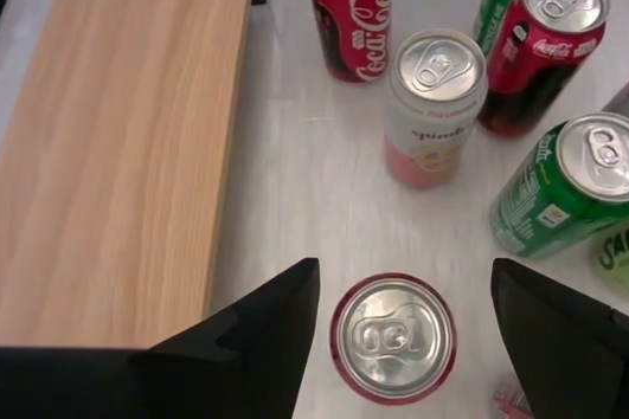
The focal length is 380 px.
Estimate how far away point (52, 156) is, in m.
0.313
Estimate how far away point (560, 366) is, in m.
0.072
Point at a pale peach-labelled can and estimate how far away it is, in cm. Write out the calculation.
Pixel: (438, 75)
Edges: (388, 92), (474, 123)
Size in the image = sqrt((474 - 388)**2 + (123 - 92)**2) = 91 px
Actual size ~ 5.9 cm
Depth = focal length * actual size / size in the image = 380 * 5.9 / 91 = 24.6 cm
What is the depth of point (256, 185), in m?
0.347
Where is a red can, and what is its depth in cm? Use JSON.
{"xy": [351, 12], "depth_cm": 28.9}
